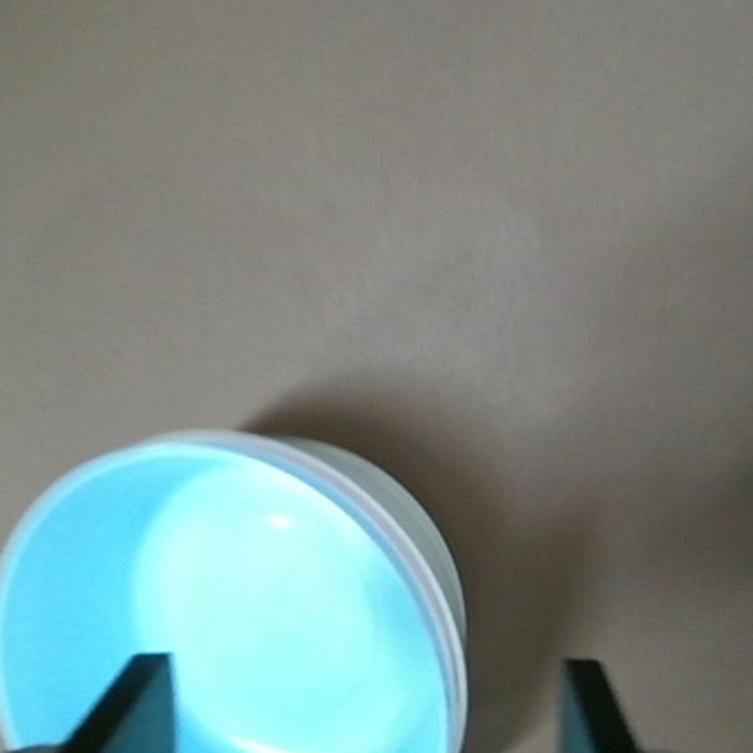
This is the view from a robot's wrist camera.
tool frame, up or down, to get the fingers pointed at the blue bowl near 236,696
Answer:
down
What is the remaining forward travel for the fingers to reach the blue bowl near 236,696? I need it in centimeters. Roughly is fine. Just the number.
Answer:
8
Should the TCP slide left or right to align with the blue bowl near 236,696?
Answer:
left
